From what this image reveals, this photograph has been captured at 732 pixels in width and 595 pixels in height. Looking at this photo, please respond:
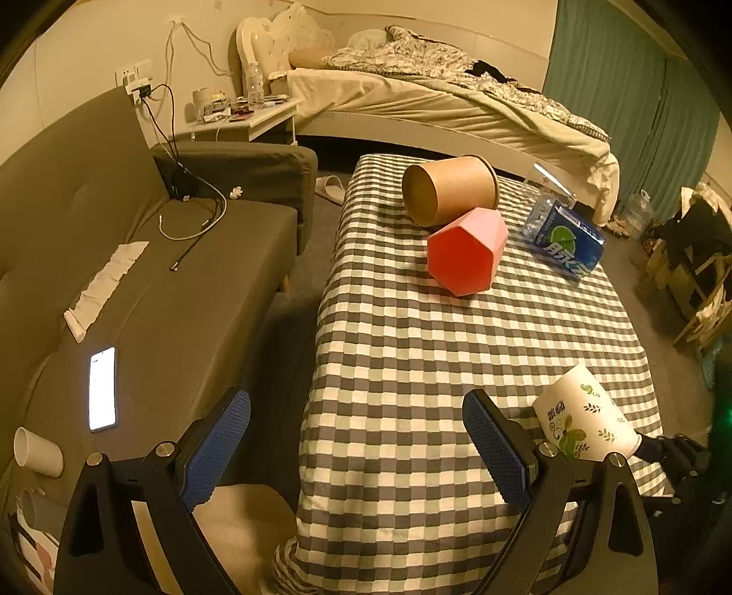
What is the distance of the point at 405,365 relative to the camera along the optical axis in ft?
0.674

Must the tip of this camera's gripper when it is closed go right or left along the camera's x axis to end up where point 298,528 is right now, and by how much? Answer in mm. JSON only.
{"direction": "left", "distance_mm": 35}

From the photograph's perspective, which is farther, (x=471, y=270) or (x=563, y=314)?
(x=563, y=314)

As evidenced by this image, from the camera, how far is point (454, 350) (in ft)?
0.705

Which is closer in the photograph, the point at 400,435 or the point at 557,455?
the point at 557,455

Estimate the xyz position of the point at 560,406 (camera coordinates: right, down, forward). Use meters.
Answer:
(0.142, 0.065, 0.150)

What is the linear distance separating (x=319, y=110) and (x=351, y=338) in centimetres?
134.8

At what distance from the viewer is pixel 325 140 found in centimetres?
139.5

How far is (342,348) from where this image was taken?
21.1 centimetres

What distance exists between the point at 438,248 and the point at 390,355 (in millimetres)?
103

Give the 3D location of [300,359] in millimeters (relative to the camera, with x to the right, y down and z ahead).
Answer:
(-151, 126, 761)

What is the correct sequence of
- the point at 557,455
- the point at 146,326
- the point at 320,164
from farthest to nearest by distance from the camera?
the point at 320,164
the point at 146,326
the point at 557,455

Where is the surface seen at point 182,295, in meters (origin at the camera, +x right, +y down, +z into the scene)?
(-0.347, -0.036, 0.491)

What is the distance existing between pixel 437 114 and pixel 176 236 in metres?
1.197

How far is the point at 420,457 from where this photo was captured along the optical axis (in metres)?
0.164

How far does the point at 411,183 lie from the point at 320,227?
0.863m

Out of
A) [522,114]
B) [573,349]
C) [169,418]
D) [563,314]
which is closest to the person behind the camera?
[573,349]

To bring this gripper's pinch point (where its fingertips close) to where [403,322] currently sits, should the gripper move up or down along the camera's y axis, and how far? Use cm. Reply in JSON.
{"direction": "up", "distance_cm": 2.7}

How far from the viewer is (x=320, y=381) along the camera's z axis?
0.639 ft

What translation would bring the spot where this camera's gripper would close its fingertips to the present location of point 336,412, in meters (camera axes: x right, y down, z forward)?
(-0.013, 0.031, 0.050)

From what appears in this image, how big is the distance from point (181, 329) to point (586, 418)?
56.8 cm

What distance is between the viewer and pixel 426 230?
1.002 ft

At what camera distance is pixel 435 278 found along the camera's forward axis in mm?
255

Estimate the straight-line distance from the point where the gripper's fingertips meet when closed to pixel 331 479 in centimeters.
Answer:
7.3

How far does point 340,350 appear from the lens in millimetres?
209

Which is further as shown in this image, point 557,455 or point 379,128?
point 379,128

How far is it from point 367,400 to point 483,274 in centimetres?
14.0
